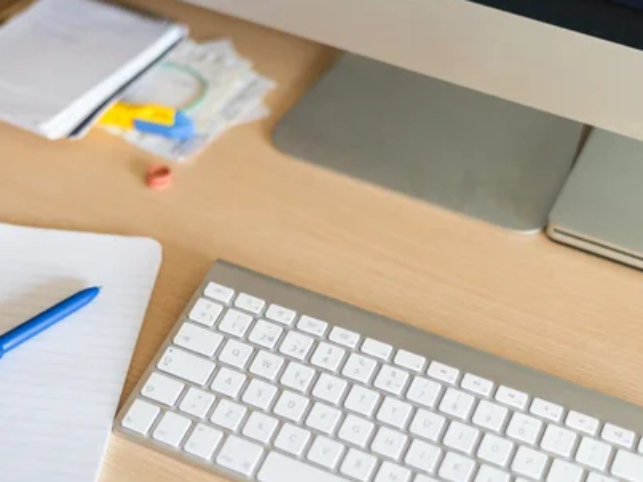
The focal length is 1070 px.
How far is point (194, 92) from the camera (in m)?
0.765
